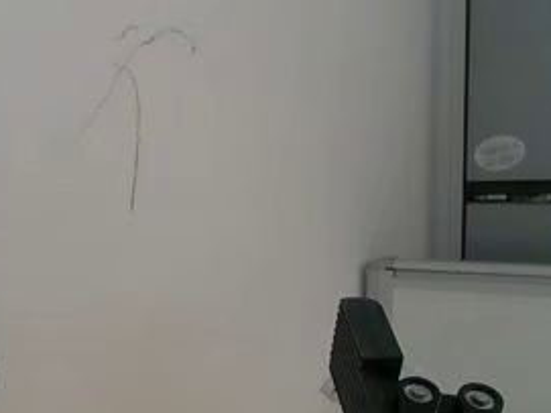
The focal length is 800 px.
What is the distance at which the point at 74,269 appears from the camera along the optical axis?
57.9 cm

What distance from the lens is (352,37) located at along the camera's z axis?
1062 millimetres

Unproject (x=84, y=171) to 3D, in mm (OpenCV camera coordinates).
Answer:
(-143, -26, 589)

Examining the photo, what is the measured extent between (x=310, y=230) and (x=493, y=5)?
60.5cm

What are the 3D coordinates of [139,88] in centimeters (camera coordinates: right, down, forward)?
(-11.2, -9.7, 65.6)

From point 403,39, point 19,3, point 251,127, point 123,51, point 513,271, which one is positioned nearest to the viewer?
point 19,3

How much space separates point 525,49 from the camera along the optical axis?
1330 mm

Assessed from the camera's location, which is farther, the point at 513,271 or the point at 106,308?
the point at 513,271

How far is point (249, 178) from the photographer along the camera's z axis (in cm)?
81.8

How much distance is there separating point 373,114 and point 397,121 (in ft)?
0.360

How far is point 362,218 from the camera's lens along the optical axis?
1104mm

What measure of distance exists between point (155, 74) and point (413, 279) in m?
0.544

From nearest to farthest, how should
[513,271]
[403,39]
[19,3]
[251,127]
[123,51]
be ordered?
[19,3]
[123,51]
[251,127]
[513,271]
[403,39]

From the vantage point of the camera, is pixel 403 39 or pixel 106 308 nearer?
pixel 106 308

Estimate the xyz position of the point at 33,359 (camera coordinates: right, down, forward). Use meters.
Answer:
(-0.168, 0.106, 0.537)

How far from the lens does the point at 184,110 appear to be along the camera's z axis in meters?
0.716

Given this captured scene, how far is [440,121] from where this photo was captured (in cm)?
138.2

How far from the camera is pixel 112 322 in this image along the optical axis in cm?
62.6

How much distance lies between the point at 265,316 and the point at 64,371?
0.319 metres

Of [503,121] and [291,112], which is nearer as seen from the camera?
[291,112]

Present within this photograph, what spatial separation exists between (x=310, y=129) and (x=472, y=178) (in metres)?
0.510

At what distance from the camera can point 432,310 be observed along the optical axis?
1081mm

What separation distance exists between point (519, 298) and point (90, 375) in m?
0.609
